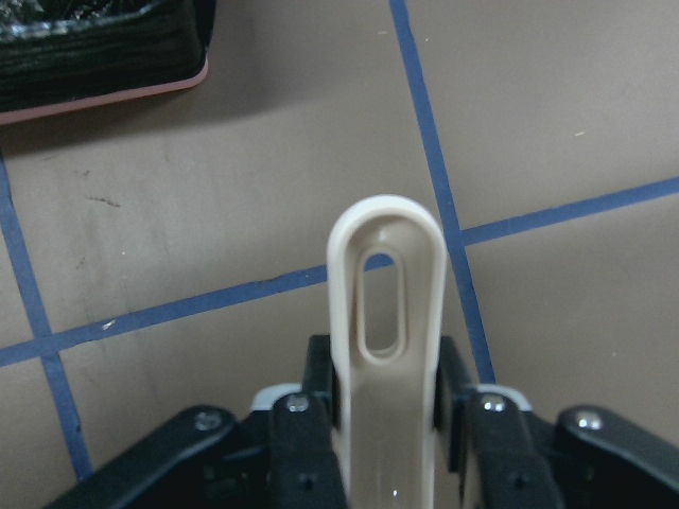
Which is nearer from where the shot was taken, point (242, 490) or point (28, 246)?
point (242, 490)

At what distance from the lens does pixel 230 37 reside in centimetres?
27.8

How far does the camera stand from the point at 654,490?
8.9 cm

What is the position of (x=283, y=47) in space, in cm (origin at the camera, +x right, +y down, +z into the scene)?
(-3.4, -11.8, 28.0)

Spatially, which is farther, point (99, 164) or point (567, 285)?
point (567, 285)

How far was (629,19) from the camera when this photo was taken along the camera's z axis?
299 millimetres

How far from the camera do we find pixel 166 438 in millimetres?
96

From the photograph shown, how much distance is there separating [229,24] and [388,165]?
121 millimetres

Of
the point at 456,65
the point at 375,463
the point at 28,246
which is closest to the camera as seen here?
the point at 375,463

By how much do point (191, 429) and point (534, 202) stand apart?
0.804 feet

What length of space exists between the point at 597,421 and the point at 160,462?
0.288 ft

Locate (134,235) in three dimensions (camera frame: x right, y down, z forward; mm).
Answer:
(-115, -9, 269)

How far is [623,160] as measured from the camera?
29.4 cm

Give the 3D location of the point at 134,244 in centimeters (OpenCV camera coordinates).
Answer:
(-11.5, -0.5, 26.9)

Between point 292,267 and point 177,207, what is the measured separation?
0.07 metres

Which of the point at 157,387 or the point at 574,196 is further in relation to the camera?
the point at 574,196

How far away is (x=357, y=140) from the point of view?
27.8 centimetres

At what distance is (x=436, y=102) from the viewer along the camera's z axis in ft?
0.93

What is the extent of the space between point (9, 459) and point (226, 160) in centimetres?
19.6

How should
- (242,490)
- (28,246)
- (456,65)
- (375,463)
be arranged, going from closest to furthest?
(242,490), (375,463), (28,246), (456,65)

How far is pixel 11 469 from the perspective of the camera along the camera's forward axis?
0.26m

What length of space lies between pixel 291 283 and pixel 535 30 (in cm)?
20.9

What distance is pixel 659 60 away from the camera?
29.9 cm
